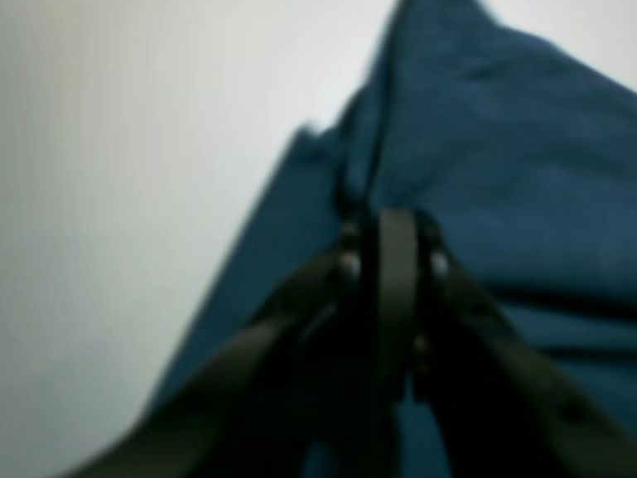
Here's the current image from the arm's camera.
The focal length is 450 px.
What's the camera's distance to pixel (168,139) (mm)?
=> Estimated at 145 mm.
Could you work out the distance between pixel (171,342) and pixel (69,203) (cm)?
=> Best guess: 5.1 cm.
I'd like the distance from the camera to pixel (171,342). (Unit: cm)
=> That's 13.3 cm.
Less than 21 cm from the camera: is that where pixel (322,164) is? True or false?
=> true
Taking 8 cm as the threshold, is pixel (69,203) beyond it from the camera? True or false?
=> true
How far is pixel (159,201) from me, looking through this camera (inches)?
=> Pixel (159,201) sits about 5.6 in away.
